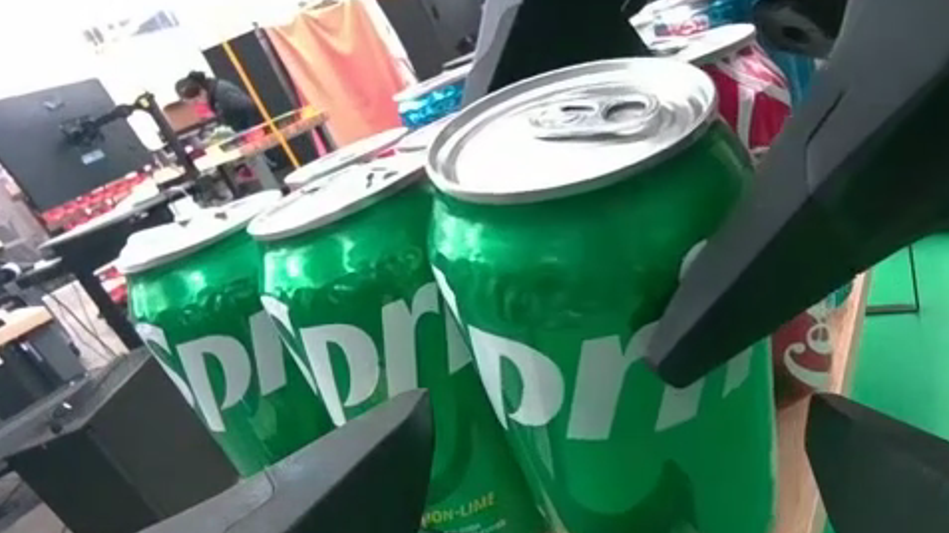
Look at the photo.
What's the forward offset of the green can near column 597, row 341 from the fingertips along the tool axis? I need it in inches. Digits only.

0.5

